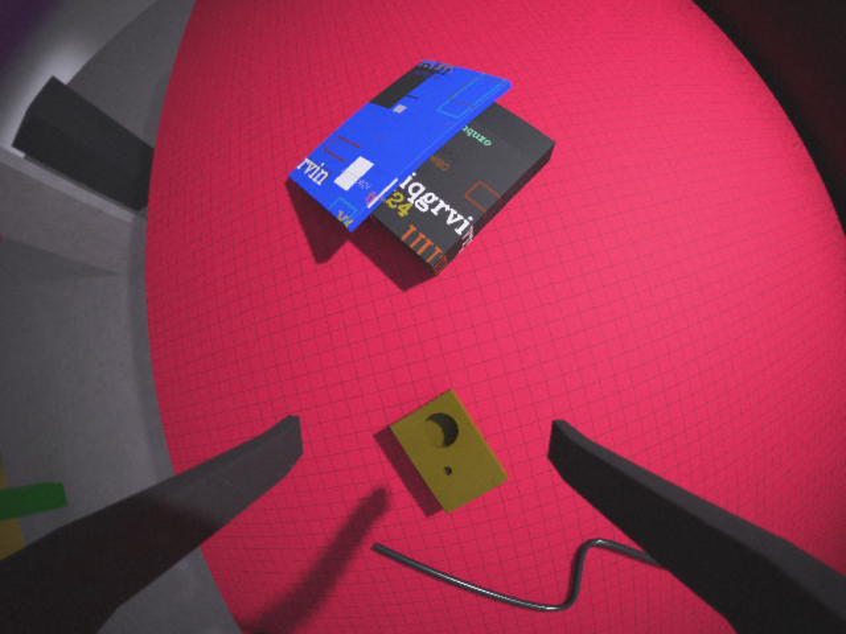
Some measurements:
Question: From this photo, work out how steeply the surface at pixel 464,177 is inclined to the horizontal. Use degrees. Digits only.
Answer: 0

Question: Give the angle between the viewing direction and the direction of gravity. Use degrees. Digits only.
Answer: 11

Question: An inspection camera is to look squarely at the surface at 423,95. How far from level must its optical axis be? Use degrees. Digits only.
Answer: 73

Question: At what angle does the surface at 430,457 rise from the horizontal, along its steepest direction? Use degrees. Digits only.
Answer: 0

